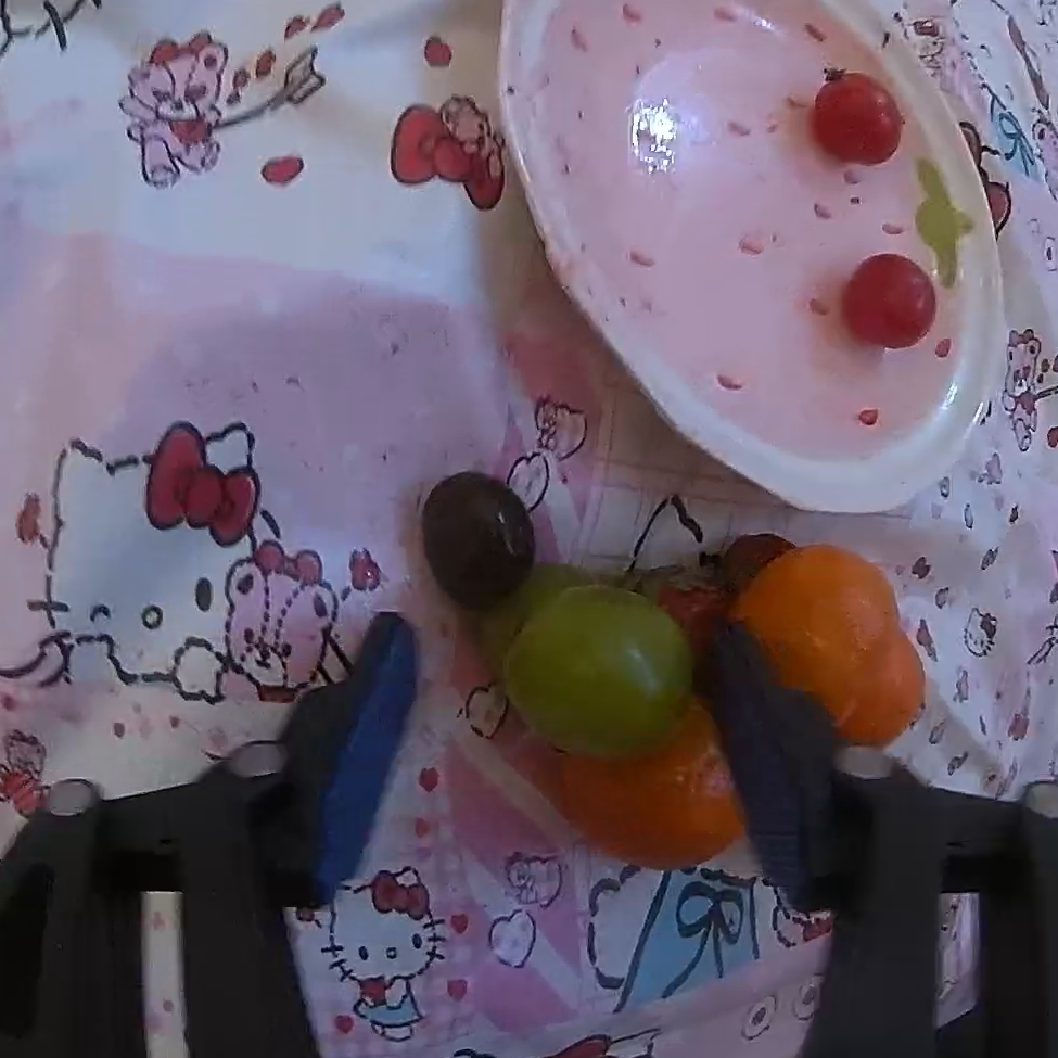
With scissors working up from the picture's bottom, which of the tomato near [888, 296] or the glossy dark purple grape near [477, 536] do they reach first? The glossy dark purple grape.
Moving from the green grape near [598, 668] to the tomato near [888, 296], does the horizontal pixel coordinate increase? Yes.
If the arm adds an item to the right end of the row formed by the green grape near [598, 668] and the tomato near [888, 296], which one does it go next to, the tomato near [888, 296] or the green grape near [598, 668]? The tomato.
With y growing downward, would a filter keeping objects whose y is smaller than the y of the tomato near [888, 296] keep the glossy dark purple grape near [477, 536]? No.
